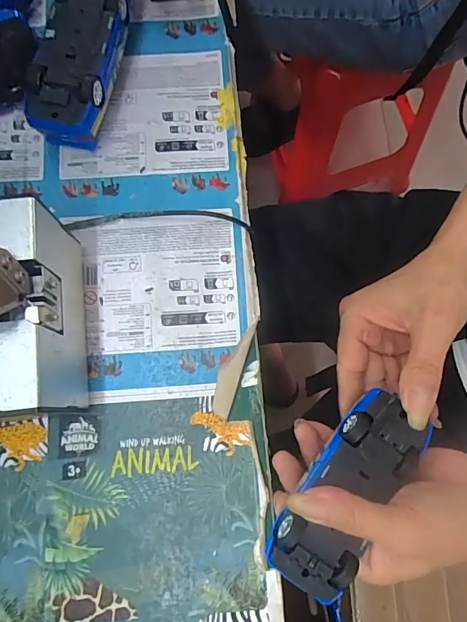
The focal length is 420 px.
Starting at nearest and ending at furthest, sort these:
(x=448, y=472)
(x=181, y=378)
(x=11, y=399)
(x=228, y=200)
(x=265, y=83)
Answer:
1. (x=11, y=399)
2. (x=448, y=472)
3. (x=181, y=378)
4. (x=228, y=200)
5. (x=265, y=83)

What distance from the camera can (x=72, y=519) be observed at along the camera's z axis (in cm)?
28.2

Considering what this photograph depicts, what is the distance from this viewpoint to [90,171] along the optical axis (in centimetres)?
34.6

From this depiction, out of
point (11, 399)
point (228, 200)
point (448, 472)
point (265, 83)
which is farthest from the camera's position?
point (265, 83)

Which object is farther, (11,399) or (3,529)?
(3,529)

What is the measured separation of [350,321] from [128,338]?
0.160 metres

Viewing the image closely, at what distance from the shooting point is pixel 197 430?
29.6 centimetres

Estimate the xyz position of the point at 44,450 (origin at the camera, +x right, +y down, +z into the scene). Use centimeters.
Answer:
(-13.1, 9.7, 29.3)

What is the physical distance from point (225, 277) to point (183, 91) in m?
0.163

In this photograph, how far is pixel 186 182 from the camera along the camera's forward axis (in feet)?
1.120

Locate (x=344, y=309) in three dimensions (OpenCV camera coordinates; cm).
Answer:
(8.0, -0.1, 30.1)

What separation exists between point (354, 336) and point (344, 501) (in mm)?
110

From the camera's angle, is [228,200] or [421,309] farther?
[228,200]

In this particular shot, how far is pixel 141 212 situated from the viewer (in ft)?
1.081

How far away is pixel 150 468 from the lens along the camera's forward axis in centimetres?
29.0

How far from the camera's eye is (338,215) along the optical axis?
517mm

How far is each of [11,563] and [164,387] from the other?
0.151 meters

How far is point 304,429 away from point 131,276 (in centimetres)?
16.9

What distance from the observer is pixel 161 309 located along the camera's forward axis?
31.6 centimetres

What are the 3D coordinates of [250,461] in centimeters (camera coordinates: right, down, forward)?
(1.2, 10.5, 28.9)

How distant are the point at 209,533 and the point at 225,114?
318 millimetres

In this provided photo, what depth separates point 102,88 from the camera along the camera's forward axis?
0.324m

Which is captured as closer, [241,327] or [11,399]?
[11,399]
